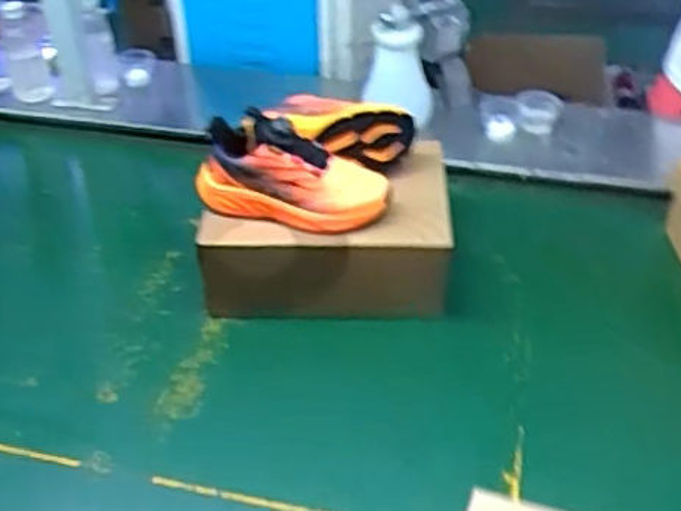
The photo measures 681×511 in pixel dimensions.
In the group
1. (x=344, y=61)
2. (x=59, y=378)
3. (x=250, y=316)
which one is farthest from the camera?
(x=344, y=61)

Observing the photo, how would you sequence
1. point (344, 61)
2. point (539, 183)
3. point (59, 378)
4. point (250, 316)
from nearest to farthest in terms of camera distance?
point (59, 378)
point (250, 316)
point (539, 183)
point (344, 61)

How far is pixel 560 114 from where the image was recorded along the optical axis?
1.329 metres

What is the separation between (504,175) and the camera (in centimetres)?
125.8

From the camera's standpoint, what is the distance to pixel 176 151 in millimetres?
1314

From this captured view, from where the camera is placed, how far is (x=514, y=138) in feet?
4.262

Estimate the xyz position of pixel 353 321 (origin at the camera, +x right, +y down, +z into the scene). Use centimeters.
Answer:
(1.6, 7.9, 103.8)

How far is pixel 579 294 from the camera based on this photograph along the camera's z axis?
1.056m

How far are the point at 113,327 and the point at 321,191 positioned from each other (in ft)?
0.977

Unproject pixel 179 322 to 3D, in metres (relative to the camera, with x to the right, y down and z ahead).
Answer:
(-0.193, 0.080, 1.034)

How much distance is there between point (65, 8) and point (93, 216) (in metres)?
0.392

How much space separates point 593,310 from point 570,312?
2.8cm

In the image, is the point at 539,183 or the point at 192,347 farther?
the point at 539,183

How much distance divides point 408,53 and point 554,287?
0.422 meters

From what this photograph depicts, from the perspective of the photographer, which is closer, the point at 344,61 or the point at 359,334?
the point at 359,334

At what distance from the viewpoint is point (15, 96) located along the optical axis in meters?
1.414

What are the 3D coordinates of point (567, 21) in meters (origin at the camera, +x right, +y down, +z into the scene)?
(0.609, -0.627, 2.295)

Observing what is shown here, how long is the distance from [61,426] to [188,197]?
41.5 centimetres

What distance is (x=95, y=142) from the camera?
1352mm

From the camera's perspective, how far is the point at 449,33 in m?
1.283

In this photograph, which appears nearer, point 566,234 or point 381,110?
point 381,110

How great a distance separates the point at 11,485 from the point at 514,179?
0.780m

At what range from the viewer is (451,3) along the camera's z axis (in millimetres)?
1247
